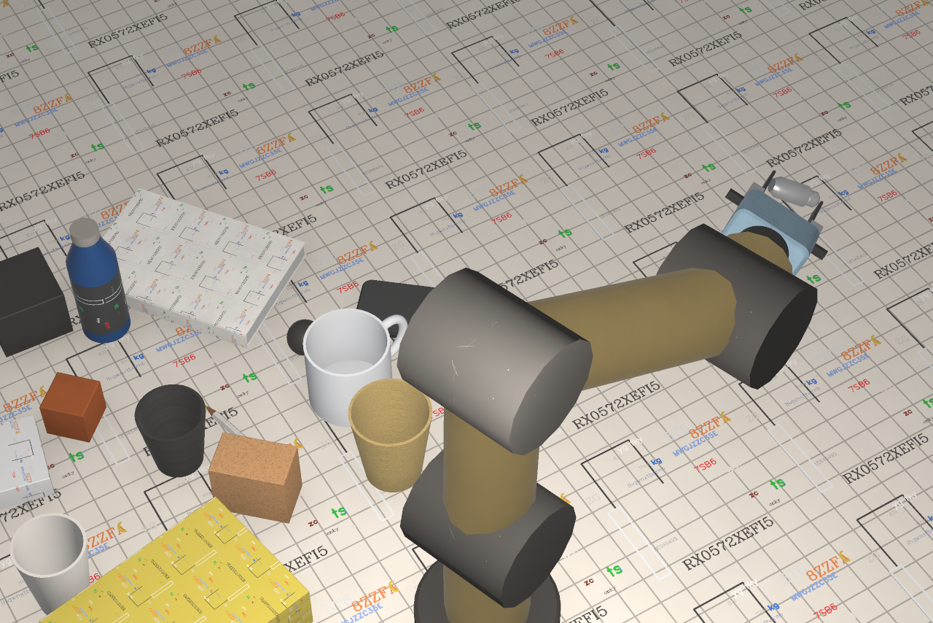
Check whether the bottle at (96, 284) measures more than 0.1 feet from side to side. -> Yep
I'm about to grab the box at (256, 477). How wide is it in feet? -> 0.3 feet
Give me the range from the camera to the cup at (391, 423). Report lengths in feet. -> 6.4 feet
